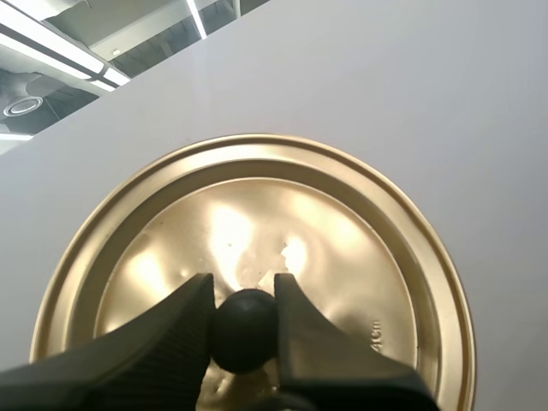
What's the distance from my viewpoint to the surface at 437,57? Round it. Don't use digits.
Twenty-four centimetres.
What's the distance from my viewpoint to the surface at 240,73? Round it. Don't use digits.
Twenty-five centimetres.
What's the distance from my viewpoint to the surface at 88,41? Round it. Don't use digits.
Sixty-seven centimetres.
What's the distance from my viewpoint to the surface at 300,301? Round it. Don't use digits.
Ten centimetres.
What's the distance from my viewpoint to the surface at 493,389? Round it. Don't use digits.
Seventeen centimetres.
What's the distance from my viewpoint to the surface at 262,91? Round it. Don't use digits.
Twenty-five centimetres.
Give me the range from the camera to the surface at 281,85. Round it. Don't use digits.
Twenty-five centimetres.
